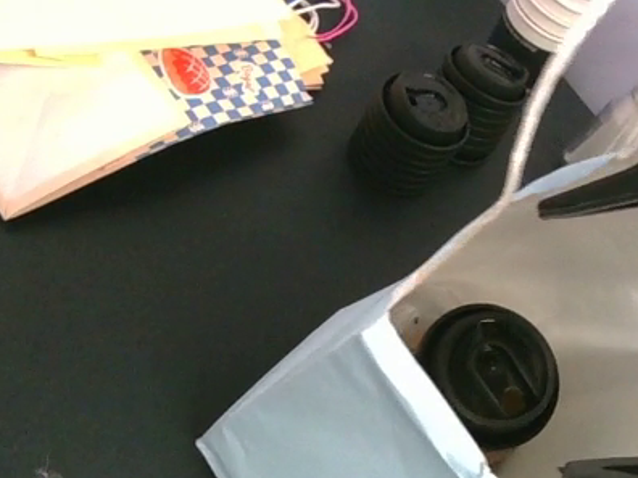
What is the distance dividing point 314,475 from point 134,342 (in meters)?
0.226

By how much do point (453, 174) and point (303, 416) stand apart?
444mm

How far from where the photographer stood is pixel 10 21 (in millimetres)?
454

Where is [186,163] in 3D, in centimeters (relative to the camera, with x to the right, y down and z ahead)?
(-10.9, -6.1, 54.0)

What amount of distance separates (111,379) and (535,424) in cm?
27.3

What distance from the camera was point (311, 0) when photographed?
2.328 feet

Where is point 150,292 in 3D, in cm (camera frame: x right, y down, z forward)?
(-12.2, 4.0, 46.7)

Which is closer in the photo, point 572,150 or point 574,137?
point 572,150

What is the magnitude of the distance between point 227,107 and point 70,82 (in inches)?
4.66

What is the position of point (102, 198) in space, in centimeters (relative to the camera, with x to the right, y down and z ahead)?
(-16.4, -2.9, 49.6)

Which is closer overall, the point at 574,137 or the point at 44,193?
the point at 44,193

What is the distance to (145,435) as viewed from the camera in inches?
16.13

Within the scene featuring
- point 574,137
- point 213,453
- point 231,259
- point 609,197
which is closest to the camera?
point 609,197

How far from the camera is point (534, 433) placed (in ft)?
1.143

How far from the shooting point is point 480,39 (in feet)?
2.595

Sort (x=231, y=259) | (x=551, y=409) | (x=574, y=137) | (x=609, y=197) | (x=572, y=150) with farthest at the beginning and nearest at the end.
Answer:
(x=574, y=137), (x=572, y=150), (x=231, y=259), (x=551, y=409), (x=609, y=197)

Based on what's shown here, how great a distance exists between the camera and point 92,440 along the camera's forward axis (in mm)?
398

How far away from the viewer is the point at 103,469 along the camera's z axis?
39.1cm

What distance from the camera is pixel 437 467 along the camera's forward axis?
0.186 meters

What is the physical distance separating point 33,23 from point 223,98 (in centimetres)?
14.5

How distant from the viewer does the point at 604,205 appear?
0.201 m

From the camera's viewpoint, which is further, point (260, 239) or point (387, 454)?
point (260, 239)

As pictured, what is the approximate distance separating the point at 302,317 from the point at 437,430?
0.318m
